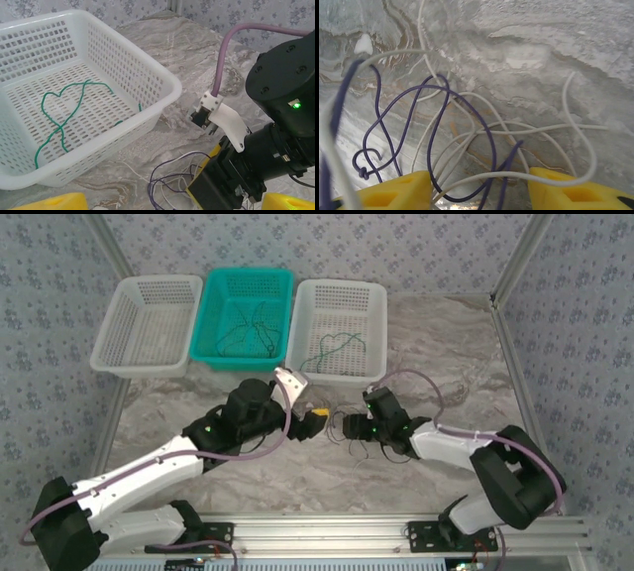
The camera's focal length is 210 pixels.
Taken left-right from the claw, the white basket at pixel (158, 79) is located 26mm left.
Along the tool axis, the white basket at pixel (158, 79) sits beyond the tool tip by 274mm.
